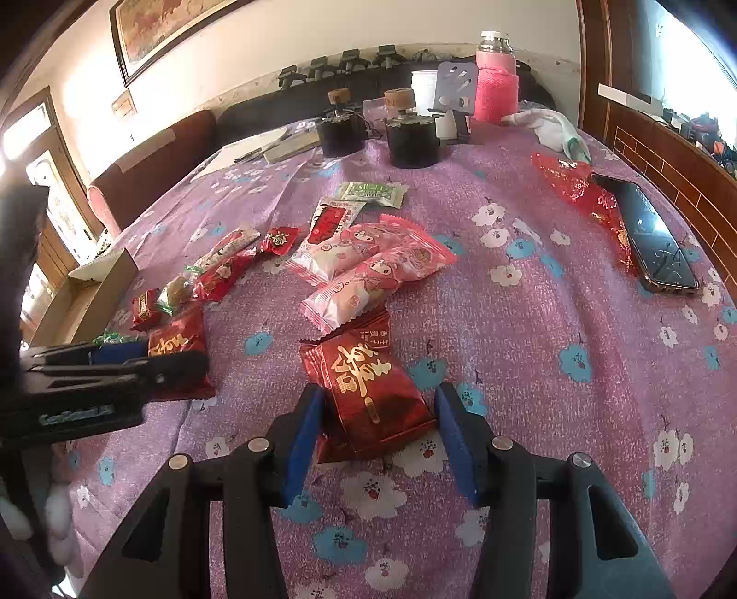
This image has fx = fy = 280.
Along the viewing direction, how far away is point (x=309, y=346)? Tell me briefly. Answer: Close to 13.7 centimetres.
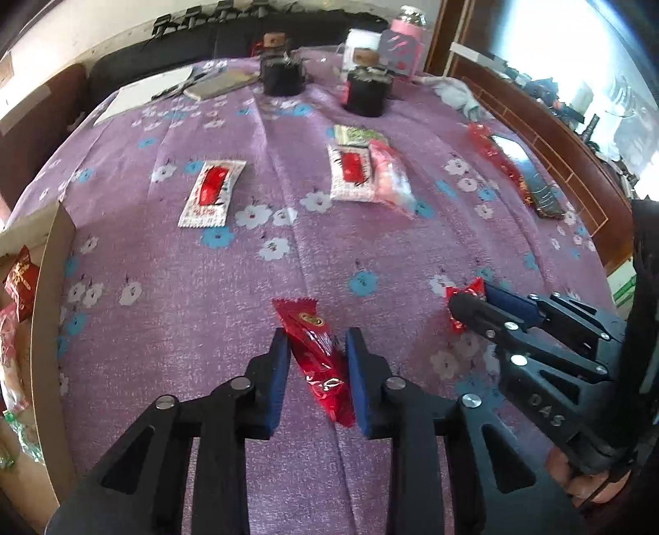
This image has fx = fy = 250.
Along the viewing direction, how far away is point (x=375, y=188)? Tell me briefly. Answer: Close to 18.9 centimetres.
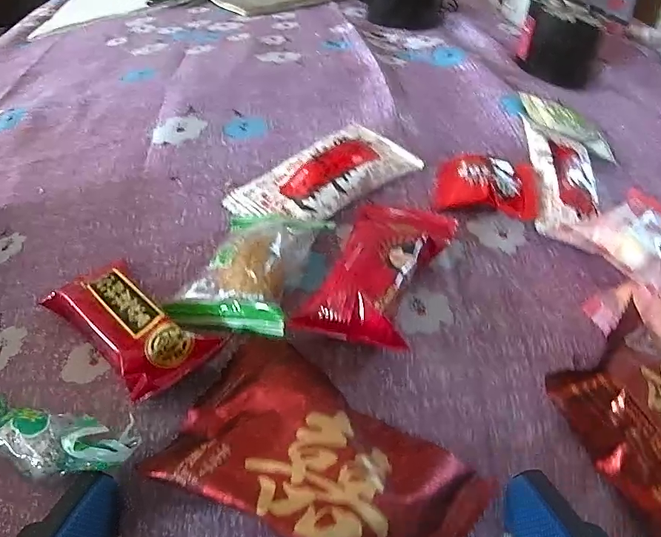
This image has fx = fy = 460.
Along the viewing direction, how far away is point (x=100, y=410)? Tell me briefly. Answer: Close to 11.5 centimetres.
